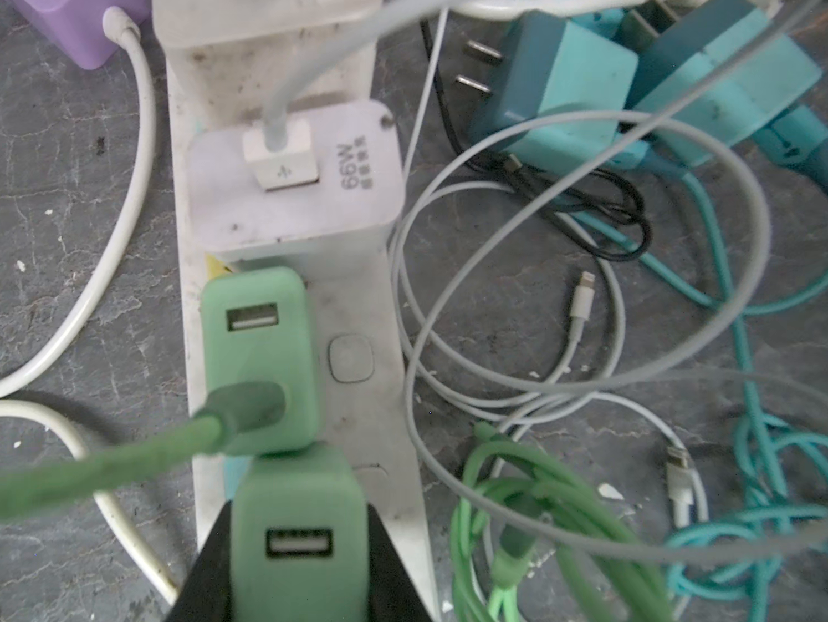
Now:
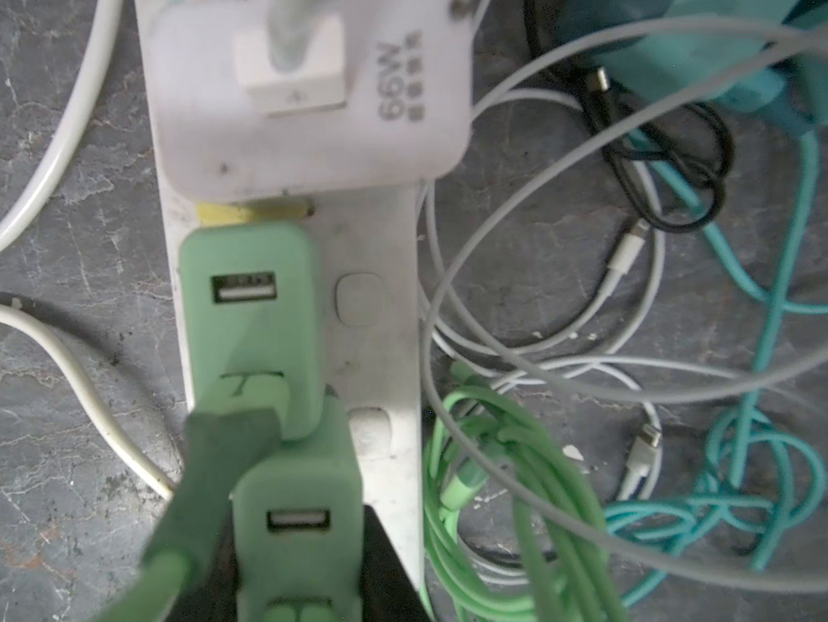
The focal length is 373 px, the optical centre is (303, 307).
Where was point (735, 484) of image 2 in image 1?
[783, 493]
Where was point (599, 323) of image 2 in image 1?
[586, 354]
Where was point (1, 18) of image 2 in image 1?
[59, 196]
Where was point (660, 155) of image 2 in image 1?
[584, 205]
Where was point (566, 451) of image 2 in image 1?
[602, 491]
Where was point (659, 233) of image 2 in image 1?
[606, 265]
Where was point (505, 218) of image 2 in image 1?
[474, 277]
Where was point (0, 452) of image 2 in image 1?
[19, 589]
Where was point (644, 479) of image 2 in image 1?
[693, 508]
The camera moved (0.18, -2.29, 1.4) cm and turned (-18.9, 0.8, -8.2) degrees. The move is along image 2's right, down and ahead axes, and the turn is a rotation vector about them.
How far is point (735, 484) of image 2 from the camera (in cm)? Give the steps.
Same point in image 1: (783, 493)
Lens distortion: small, but non-square pixels can throw off triangulation
Depth by eye ≈ 13.9 cm
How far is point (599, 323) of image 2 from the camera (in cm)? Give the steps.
Same point in image 1: (586, 354)
Lens distortion: small
Corrected for the turn = (586, 354) rotated by (18.9, -0.8, 8.2) degrees = (576, 270)
Parallax in y = 270 - 323 = -53 px
Pixels from centre = 270 - 307 = -37 px
Depth = (focal length · move down - pixels from centre · move ahead) / parallax = (373 · (-2.29) - (-37) · 1.4) / (-53) = (-854.17 - (-51.8)) / (-53) = -802.37 / (-53) = 15.1 cm
